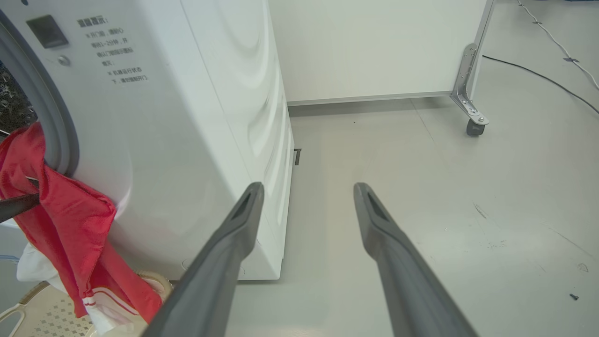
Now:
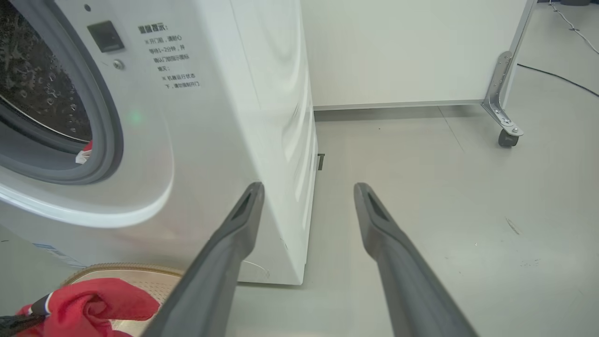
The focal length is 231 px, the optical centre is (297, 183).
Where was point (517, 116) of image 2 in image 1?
[484, 106]
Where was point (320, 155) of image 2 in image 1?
[296, 150]
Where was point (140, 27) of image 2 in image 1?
[79, 20]
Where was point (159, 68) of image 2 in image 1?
[103, 63]
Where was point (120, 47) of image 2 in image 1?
[64, 42]
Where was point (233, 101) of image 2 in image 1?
[186, 95]
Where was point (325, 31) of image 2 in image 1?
[295, 24]
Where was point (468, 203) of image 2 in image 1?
[438, 191]
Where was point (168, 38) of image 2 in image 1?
[109, 31]
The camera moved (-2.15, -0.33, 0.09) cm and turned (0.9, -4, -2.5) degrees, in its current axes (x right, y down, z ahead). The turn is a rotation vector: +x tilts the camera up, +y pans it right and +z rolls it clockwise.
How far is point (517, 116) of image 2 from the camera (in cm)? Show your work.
Match in image 1: (484, 106)
Lens distortion: too large to triangulate
Depth ~ 83.4 cm
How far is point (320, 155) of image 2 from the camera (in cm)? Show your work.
Match in image 1: (296, 150)
Lens distortion: small
Corrected for the turn = (296, 150) rotated by (-0.9, 4, 2.5) degrees = (313, 154)
Parallax in x = 313 - 320 = -7 px, too small to triangulate
Depth ~ 83.0 cm
